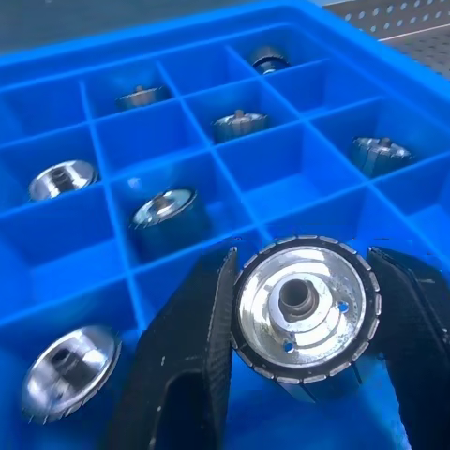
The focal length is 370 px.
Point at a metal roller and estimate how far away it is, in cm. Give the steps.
Location: (307, 308)
Opposite edges: (297, 398), (315, 236)
Span in pixels = √((315 − 297)² + (398 − 236)²) = 163 px
True span ≈ 4.2 cm
Depth = focal length × true span / span in pixels = 370 × 4.2 / 163 = 9.5 cm
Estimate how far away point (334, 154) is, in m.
0.178
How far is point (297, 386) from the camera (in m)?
0.087
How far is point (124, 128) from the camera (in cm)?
21.4
